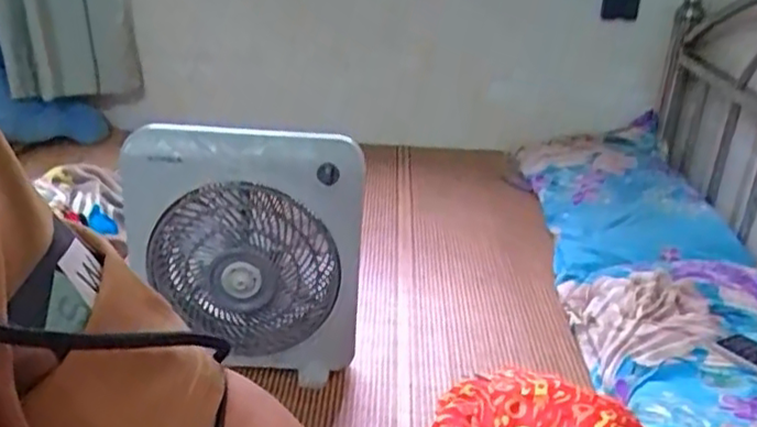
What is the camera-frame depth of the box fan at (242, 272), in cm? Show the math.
Opposite edges: (303, 132), (303, 387)
Physical span across the line of sight ~ 36.1 cm
Span in pixels = 387 - 132 = 255 px
Focal length ~ 680 px
Depth = focal length * physical span / span in pixels = 680 * 36.1 / 255 = 96.3 cm
